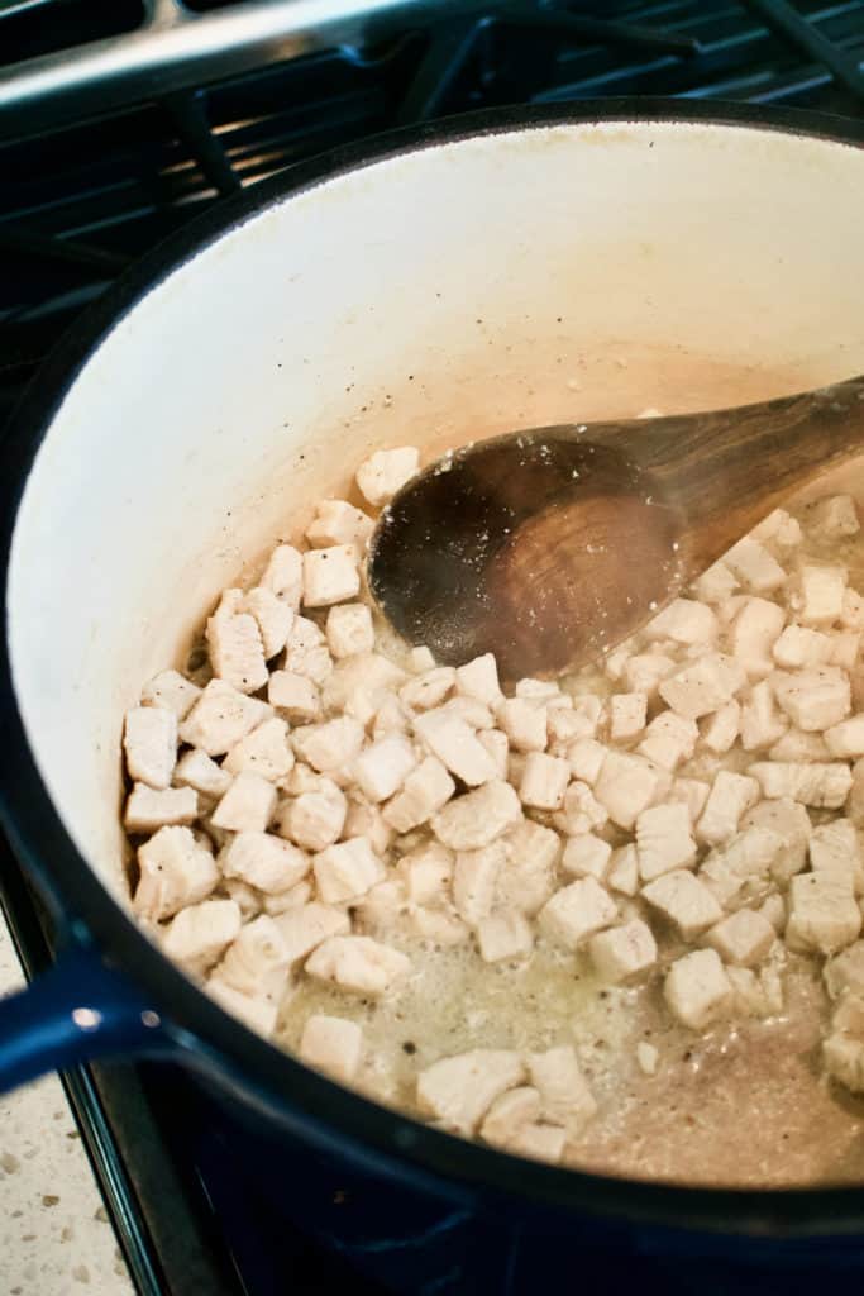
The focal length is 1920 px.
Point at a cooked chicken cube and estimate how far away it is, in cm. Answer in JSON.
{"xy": [468, 1086], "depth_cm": 37.7}
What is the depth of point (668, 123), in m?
0.429
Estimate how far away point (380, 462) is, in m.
0.492
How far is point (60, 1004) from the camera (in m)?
0.294
